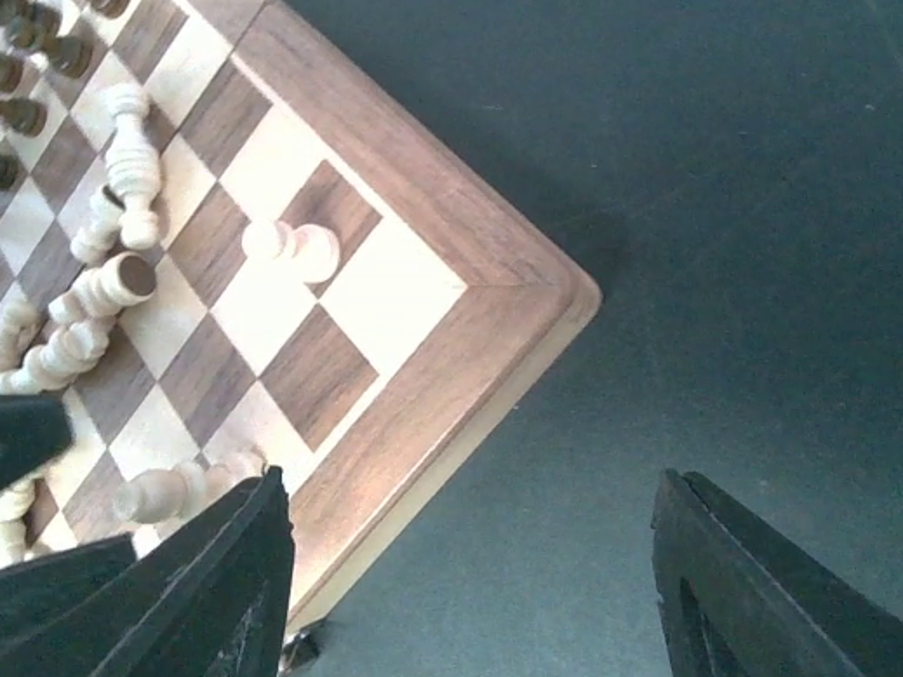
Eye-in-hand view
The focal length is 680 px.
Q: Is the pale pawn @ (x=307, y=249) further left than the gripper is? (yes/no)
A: Yes
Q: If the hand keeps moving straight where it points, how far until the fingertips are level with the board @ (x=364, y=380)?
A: Roughly 8.0 centimetres
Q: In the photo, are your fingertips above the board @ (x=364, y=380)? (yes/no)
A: No
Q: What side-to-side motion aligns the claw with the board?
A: 2.8 centimetres left
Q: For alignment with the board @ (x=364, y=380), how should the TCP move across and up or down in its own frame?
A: 2.8 centimetres left / 3.4 centimetres down
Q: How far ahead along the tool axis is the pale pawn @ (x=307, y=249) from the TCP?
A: Roughly 9.6 centimetres
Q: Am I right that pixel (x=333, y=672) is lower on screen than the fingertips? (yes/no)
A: Yes
